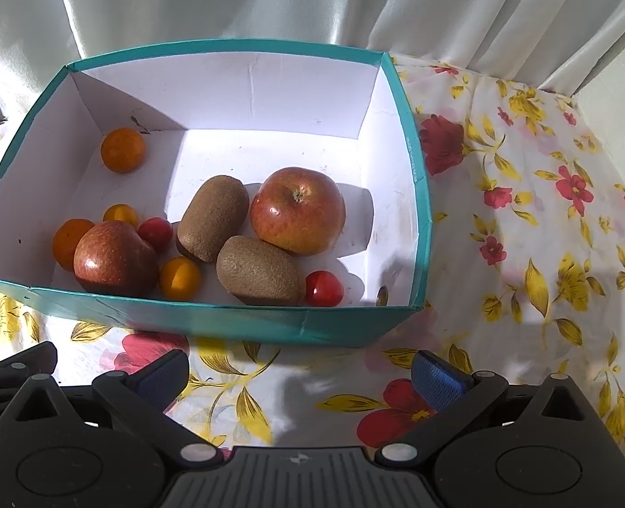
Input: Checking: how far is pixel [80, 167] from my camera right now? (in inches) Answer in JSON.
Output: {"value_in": 10.9}
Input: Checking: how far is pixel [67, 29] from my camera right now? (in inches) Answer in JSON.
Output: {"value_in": 9.4}
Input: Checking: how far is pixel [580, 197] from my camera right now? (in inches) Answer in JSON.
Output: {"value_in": 13.3}
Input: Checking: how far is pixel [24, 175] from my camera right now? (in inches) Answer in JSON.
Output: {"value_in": 7.7}
